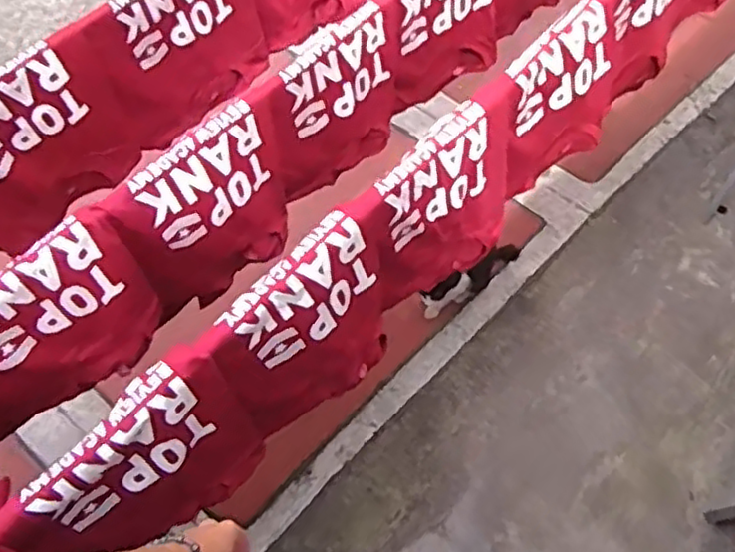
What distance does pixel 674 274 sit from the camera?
1662 millimetres

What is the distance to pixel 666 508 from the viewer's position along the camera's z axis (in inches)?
54.65

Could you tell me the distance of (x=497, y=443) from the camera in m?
1.49

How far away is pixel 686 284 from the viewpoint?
164.7cm

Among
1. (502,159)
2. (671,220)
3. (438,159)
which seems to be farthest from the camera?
(671,220)

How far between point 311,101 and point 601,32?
52.9cm

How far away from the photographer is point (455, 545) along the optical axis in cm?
134.4

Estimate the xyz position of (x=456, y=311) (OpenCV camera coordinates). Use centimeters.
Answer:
(21.0, 8.3, 160.4)

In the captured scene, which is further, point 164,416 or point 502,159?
point 502,159

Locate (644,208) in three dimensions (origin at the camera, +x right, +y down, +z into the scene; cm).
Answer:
(71.1, -17.3, 174.2)

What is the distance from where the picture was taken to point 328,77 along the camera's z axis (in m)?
1.21

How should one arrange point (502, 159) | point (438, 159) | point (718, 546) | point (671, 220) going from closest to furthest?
point (438, 159) < point (502, 159) < point (718, 546) < point (671, 220)

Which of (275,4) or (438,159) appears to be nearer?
(438,159)

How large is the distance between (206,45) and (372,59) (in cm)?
39.1

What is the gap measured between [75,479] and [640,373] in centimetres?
119.1

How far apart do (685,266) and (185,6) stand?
128.6cm

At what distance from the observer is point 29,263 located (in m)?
0.98

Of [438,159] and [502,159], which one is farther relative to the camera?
[502,159]

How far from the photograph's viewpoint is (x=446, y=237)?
1.20 metres

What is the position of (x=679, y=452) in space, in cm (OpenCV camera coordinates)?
(67.9, 38.5, 147.9)

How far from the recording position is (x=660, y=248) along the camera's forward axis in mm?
1693

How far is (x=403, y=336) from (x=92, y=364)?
67.6 cm

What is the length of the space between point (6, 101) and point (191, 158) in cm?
37.0
